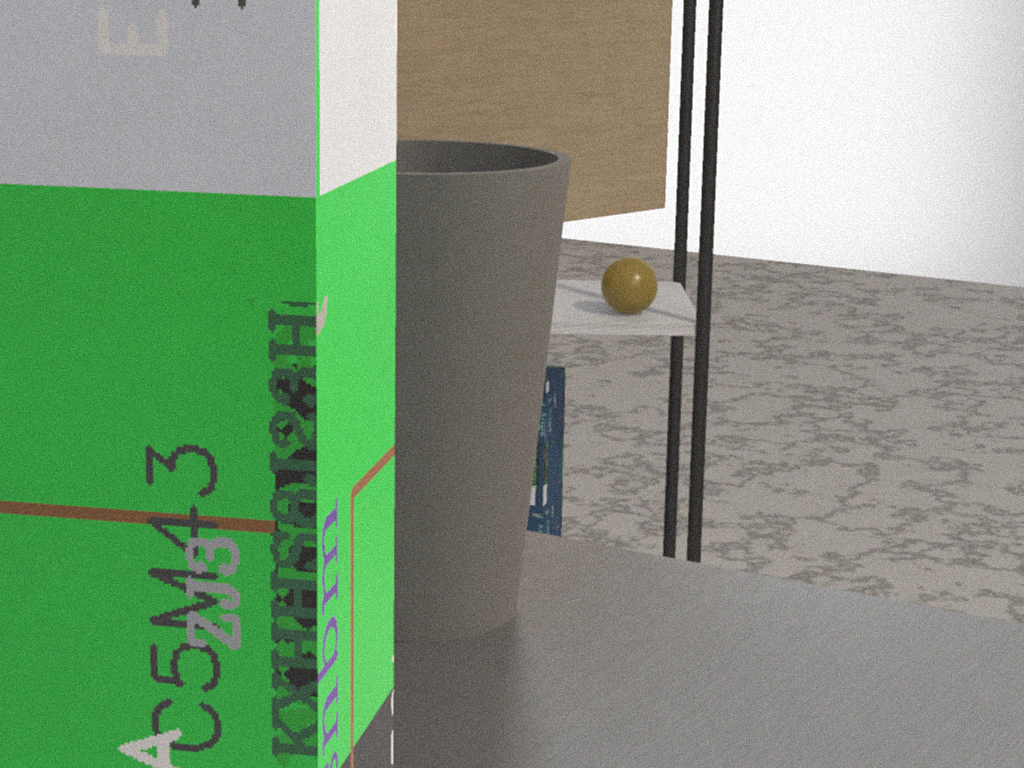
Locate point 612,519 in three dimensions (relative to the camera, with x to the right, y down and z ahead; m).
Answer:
(0.147, 0.198, 2.944)

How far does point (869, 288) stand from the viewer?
4.84 m

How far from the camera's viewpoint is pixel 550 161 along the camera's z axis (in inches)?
19.19

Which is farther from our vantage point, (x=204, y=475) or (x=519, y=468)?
(x=519, y=468)

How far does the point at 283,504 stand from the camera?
229 mm

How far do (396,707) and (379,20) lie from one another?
0.744 ft

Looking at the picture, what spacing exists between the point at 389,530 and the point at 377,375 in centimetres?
2.3

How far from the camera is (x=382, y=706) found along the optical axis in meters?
0.27

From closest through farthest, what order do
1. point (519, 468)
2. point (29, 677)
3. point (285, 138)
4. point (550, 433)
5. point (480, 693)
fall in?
point (285, 138) < point (29, 677) < point (480, 693) < point (519, 468) < point (550, 433)

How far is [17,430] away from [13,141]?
33 millimetres

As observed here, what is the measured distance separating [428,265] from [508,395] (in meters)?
0.04

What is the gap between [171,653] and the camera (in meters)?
0.24

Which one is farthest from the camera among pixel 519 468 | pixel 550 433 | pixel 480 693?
pixel 550 433

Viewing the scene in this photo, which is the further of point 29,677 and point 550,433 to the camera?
point 550,433

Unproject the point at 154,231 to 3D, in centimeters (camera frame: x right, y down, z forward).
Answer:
(-4.0, -1.7, 22.5)

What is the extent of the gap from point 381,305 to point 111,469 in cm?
4.1

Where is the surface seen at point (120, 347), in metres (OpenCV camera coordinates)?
(-0.044, -0.004, 0.228)

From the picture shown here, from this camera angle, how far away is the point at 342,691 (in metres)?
0.24

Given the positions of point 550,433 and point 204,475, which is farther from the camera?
point 550,433

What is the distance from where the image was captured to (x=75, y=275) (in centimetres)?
22.8

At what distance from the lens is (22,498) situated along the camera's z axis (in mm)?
235

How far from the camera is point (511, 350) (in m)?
0.47
